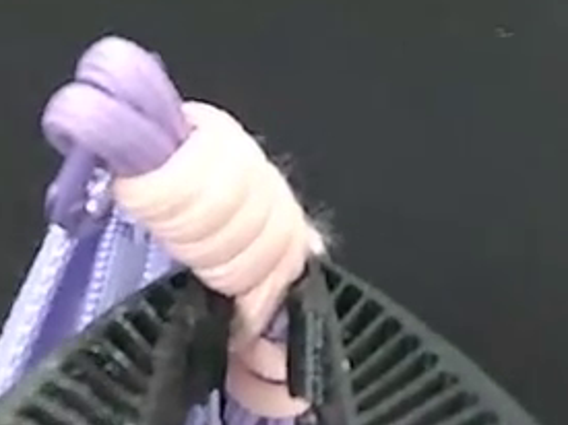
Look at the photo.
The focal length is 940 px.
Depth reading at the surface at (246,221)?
11.8 cm
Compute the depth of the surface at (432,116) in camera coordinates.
40.7 cm
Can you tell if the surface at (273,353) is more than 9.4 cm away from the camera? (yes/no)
yes
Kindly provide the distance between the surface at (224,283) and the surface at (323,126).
27.6 cm
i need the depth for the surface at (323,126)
39.3 cm
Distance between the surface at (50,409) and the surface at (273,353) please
4.0 cm
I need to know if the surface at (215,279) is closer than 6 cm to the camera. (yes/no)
no
